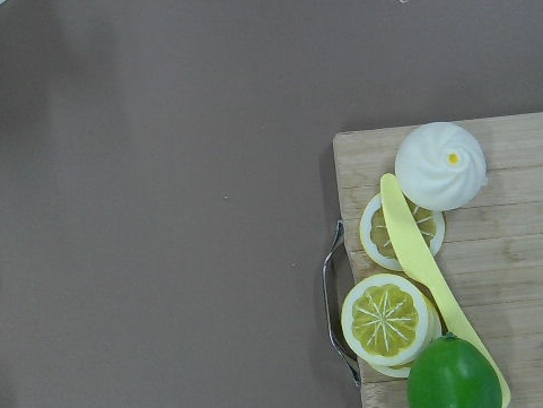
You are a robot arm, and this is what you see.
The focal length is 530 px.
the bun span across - 2.2in
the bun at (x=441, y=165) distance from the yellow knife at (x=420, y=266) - 2.8in
